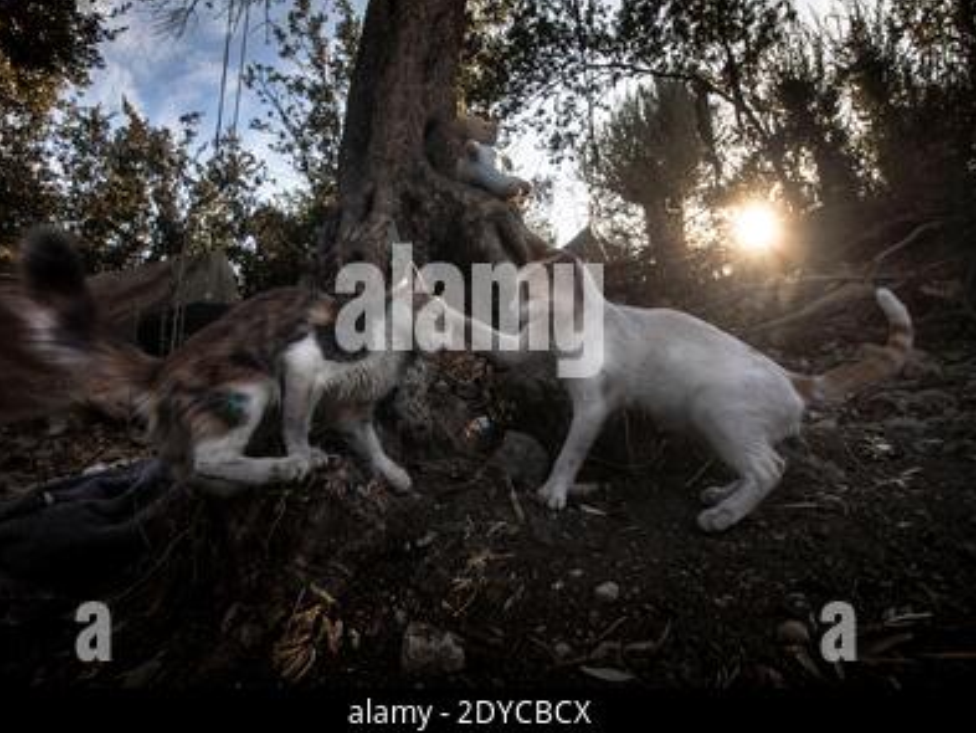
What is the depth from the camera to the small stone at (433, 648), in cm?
46.5
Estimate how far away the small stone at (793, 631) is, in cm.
46.4
